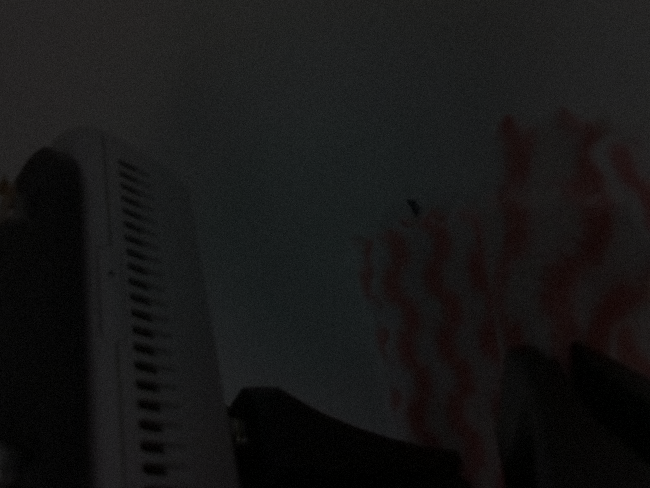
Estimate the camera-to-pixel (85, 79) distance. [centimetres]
29.0
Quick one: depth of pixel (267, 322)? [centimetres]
23.7
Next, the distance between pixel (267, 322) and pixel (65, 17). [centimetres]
18.4
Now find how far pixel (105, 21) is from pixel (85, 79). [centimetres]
2.8
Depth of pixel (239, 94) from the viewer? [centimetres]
24.9
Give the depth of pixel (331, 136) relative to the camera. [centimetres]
22.8
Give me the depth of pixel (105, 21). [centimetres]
28.6
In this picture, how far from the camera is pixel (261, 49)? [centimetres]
24.5
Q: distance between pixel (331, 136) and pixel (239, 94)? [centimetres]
4.7
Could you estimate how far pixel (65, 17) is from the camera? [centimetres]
29.8
